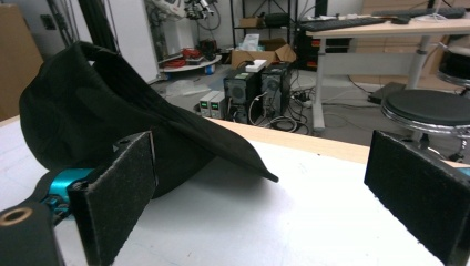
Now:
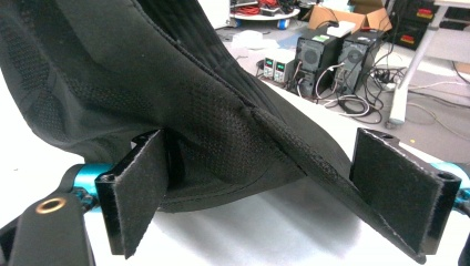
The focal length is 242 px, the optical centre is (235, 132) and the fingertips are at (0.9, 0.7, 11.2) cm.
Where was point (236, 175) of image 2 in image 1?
[169, 153]
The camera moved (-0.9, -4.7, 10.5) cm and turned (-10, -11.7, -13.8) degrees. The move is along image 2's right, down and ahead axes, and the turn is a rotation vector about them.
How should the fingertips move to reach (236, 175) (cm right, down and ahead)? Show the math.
Match in image 1: (169, 153)
Lens distortion: small
Without the rotation = (169, 153) rotated by (10, 11.7, 13.8) degrees = (221, 101)
Disparity in y = 101 - 175 = -74 px
Pixels from centre = 101 - 132 = -31 px
Depth = (focal length * move down - pixels from centre * move ahead) / disparity = (242 * (-4.7) - (-31) * 10.5) / (-74) = (-1137.4 - (-325.5)) / (-74) = -811.9 / (-74) = 11.0 cm
Right of the camera = (x - centre x) * depth / focal length = (236 - 235) * 11.0 / 242 = 0.0 cm
Down from the camera = (y - centre y) * depth / focal length = (175 - 132) * 11.0 / 242 = 2.0 cm
From the fingertips = (right, down, depth) - fingertips = (0.0, 2.0, 11.0) - (0.9, 0.7, 11.2) = (-0.9, 1.3, -0.2) cm
Between the fingers? maybe
